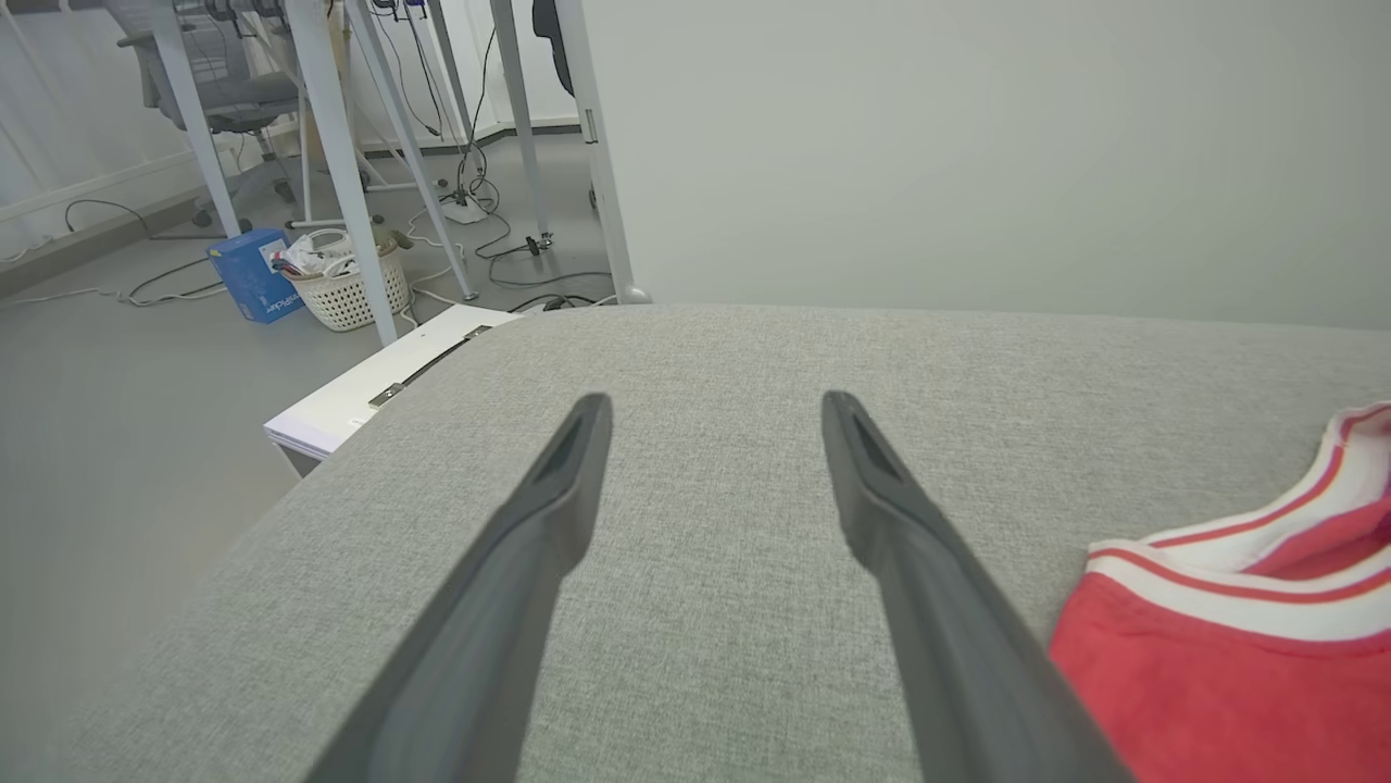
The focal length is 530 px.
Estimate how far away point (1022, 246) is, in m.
0.511
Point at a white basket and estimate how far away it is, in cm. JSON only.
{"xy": [335, 295], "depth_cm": 115.8}
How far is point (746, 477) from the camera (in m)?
0.230
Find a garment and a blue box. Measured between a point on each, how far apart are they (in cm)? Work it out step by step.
Garment: at (1219, 650), depth ≈ 14.3 cm
Blue box: at (263, 291), depth ≈ 125.7 cm
Difference in the image plane ≈ 123.2 cm
Depth difference = 125.7 − 14.3 = 111.4 cm
Distance = √(difference in the image plane² + depth difference²) = √(123.2² + 111.4²) = 166.1 cm
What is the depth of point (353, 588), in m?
0.215
